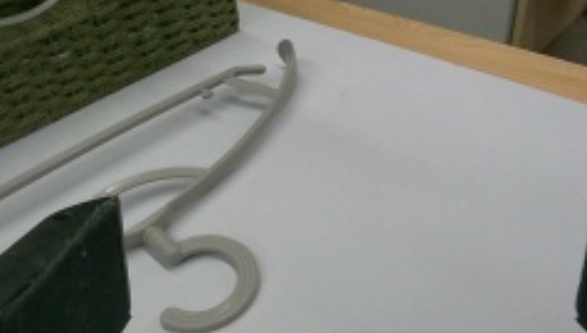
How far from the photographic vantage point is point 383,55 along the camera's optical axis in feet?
1.61

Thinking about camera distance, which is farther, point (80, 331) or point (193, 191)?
point (193, 191)

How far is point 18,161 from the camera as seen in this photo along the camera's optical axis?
412 mm

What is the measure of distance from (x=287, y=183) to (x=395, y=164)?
3.00 inches

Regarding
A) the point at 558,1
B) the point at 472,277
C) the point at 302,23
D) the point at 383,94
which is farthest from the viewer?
the point at 558,1

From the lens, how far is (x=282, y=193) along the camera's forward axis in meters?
0.36

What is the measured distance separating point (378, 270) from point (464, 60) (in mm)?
285

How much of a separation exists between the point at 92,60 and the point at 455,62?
0.32 m

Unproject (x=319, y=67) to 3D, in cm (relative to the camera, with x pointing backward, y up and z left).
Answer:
(-48.4, 8.8, -2.3)

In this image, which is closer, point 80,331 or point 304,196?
point 80,331

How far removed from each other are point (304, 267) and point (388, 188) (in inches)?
3.32

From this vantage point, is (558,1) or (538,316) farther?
(558,1)

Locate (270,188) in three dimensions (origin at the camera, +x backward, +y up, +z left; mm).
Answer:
(-362, -15, 16)

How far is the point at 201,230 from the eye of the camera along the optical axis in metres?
0.34

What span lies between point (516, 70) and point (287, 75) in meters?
0.21

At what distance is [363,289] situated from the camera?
11.36 inches

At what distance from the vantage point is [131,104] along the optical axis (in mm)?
464

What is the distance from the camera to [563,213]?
31.8 cm

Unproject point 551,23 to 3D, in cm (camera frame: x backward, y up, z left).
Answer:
(-160.8, 43.0, -77.6)

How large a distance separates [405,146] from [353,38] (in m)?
0.18

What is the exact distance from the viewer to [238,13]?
54.9 centimetres

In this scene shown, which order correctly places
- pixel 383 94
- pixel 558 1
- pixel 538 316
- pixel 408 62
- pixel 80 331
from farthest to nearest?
pixel 558 1
pixel 408 62
pixel 383 94
pixel 538 316
pixel 80 331

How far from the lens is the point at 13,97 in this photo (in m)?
0.42
